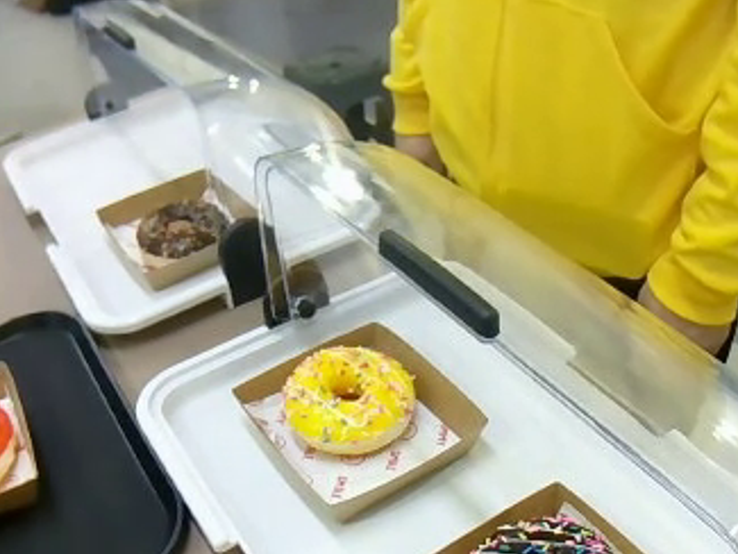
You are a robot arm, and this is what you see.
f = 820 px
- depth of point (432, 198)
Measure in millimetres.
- 550 mm
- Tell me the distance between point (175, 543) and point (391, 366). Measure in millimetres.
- 201 mm
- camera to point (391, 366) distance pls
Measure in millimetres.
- 600 mm
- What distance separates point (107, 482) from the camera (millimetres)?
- 575 mm
